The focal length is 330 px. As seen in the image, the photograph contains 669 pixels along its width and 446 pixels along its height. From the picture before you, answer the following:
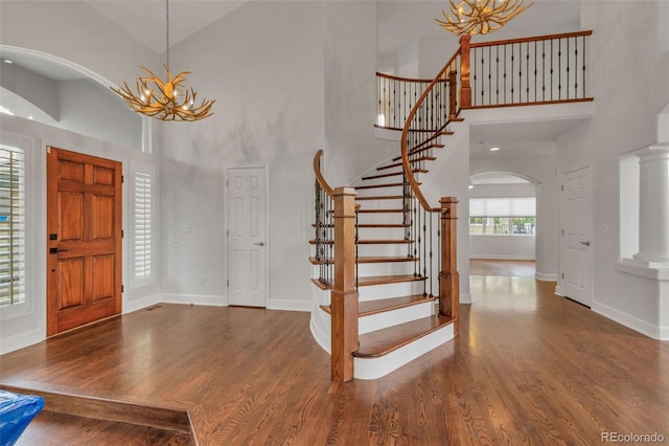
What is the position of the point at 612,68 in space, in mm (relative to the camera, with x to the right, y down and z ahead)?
(3533, -1963, 4254)

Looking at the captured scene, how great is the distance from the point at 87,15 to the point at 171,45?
1.28 m

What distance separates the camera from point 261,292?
16.2 feet

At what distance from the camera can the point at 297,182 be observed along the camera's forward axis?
4.81m

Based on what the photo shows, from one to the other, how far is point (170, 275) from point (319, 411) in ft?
13.1

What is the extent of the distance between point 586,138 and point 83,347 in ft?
22.5

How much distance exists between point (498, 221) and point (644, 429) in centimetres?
1000

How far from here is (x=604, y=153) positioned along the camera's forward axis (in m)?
4.44

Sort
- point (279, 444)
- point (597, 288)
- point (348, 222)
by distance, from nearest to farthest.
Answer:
point (279, 444)
point (348, 222)
point (597, 288)

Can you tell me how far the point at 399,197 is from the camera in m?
4.42

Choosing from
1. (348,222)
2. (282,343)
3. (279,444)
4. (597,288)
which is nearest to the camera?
(279,444)

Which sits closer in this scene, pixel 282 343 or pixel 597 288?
pixel 282 343

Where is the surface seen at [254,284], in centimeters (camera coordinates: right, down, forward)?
(-119, 91, 496)

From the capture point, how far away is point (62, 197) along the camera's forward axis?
152 inches

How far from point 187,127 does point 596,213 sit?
610 cm

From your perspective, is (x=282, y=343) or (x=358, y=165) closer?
(x=282, y=343)

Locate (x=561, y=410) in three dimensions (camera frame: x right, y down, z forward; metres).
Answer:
(1.47, 1.21, 2.16)

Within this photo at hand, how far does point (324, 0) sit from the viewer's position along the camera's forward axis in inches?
187

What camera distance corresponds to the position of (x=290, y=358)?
10.0 feet

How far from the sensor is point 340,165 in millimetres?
5211

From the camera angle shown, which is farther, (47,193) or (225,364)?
(47,193)

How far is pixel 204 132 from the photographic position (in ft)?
17.0

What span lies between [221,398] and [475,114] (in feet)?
16.0
